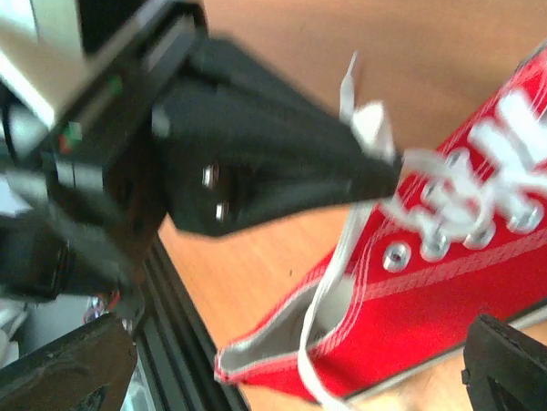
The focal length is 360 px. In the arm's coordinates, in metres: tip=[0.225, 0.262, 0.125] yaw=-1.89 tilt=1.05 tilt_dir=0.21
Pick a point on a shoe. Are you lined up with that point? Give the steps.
Shoe: at (478, 233)
Where the gripper would land, going straight down: (414, 341)
Error right in the image ≈ 0.034 m
Error up in the image ≈ 0.037 m
Image right, in the arm's axes = (cos(yaw), sin(yaw)) = (cos(-1.89), sin(-1.89)) = (-0.314, -0.949)
Image up, in the arm's axes = (-sin(yaw), cos(yaw)) = (0.949, -0.314)
Move = error right × image right + error up × image up = 0.034 × (-0.314, -0.949) + 0.037 × (0.949, -0.314) = (0.024, -0.044) m
Target = tip + move = (0.225, 0.262) + (0.024, -0.044) = (0.249, 0.218) m
Distance to move = √(0.024² + (-0.044)²) = 0.050 m
Lined up (within 0.02 m)? 0.050 ≥ 0.02, so no
